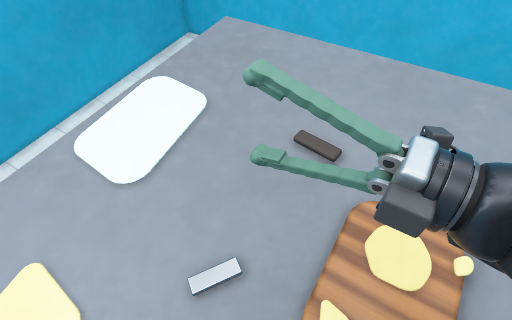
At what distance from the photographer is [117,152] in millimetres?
620

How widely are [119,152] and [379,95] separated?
0.598 m

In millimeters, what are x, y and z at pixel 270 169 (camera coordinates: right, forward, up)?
(28, 585, -19)

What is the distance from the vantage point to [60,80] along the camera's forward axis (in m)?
1.705

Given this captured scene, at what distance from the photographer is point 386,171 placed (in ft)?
0.900

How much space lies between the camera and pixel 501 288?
0.434m

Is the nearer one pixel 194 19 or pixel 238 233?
pixel 238 233

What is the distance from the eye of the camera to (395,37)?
1629 mm

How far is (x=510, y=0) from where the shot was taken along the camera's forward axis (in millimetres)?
1282

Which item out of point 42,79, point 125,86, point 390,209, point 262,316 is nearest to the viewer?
point 390,209

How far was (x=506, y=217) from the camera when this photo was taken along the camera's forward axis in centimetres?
20.6

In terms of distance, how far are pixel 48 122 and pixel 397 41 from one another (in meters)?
2.019

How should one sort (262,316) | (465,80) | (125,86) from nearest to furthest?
(262,316), (465,80), (125,86)

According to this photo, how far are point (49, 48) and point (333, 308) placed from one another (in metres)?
1.862

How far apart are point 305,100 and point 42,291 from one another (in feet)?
1.580

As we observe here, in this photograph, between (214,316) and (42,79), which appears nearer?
(214,316)

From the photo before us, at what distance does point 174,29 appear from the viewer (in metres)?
2.294

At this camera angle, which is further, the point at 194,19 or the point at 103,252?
the point at 194,19

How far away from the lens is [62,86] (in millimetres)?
1728

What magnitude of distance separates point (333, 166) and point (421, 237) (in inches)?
10.46

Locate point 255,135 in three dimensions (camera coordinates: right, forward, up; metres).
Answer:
(-0.001, 0.645, 0.053)

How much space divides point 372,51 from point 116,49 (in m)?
1.588

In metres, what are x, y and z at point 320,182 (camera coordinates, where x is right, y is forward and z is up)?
(0.121, 0.562, -0.042)
